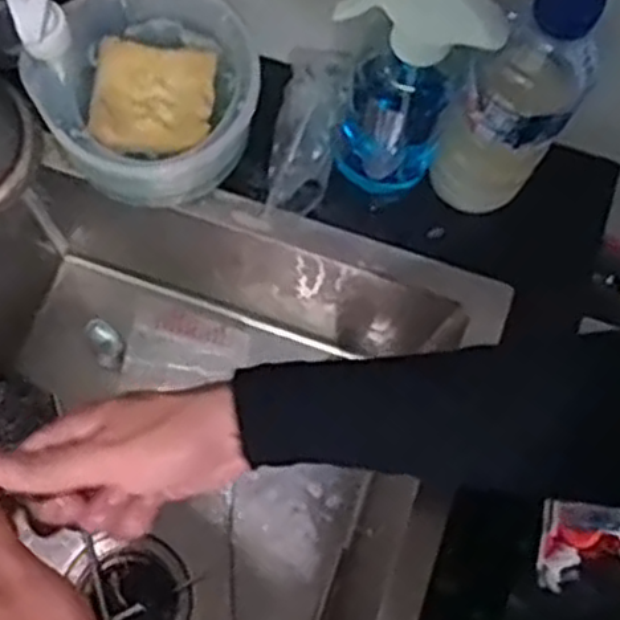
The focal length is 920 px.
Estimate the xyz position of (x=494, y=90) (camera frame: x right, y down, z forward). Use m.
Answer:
(0.100, -0.119, 0.504)

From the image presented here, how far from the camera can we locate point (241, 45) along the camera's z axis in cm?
60.7

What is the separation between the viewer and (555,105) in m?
0.55

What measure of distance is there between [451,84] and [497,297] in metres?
0.18

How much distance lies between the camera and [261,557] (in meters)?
0.79

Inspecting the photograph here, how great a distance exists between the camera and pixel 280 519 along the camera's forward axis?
31.32 inches

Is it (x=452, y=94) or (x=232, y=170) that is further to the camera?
(x=232, y=170)

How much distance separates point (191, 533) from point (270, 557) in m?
0.07

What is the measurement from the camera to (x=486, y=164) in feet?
1.90

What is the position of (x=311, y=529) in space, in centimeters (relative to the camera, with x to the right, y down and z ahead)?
(0.1, 18.9, 79.6)

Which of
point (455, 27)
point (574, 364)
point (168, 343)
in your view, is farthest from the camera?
point (168, 343)

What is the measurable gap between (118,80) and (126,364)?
0.26m

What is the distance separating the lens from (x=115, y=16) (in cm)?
60.3

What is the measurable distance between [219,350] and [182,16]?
11.35 inches

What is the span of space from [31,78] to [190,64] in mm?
104

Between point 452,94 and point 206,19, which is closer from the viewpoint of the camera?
point 452,94

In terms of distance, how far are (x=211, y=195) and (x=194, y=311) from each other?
0.587 ft

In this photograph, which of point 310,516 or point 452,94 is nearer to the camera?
point 452,94

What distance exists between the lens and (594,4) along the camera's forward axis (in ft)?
1.45

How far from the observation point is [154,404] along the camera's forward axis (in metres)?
0.48

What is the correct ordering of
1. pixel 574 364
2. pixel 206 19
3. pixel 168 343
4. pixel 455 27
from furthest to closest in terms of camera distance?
pixel 168 343 → pixel 206 19 → pixel 574 364 → pixel 455 27

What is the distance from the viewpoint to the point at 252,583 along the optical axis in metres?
0.78

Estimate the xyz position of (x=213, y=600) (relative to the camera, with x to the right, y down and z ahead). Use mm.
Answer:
(-82, 247, 781)
